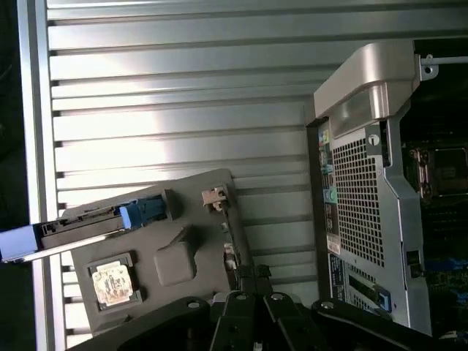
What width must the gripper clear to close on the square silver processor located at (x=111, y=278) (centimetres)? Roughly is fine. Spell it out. four centimetres
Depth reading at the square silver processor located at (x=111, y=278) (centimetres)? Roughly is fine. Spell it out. thirty-four centimetres
